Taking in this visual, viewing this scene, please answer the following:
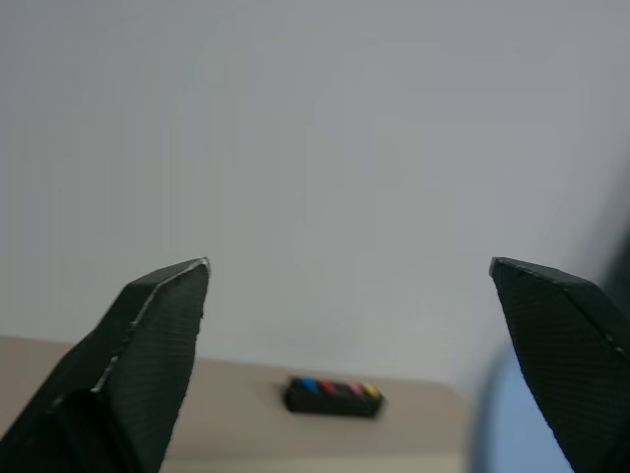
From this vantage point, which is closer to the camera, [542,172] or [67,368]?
[67,368]

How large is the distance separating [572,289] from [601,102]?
3.190 ft

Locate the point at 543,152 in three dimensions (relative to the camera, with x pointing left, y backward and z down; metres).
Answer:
(-0.467, -0.791, -0.178)

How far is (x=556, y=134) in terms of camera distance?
31.08 inches

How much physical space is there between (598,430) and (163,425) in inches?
3.02

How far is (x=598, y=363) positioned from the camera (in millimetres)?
65

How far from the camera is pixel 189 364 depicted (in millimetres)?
89

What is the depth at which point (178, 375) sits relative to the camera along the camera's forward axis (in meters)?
0.081

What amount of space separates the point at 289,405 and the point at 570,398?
1.867 ft

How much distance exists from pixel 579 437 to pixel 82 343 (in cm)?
8.8

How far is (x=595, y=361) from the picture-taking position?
66 mm

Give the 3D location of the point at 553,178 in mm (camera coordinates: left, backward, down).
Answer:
(-505, -821, -128)

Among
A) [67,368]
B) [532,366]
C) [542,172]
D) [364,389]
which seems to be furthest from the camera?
[542,172]

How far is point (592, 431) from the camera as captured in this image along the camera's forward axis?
0.066m

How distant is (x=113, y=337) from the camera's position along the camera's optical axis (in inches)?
2.43

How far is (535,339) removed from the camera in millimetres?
82

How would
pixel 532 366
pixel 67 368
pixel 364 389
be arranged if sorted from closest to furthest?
pixel 67 368
pixel 532 366
pixel 364 389

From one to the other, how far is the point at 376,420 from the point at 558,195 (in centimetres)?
61.4

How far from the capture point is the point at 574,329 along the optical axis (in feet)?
0.229

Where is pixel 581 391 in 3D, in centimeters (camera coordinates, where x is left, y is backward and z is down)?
(-4.8, -6.9, 2.7)

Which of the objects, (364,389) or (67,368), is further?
(364,389)

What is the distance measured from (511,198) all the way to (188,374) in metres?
0.839
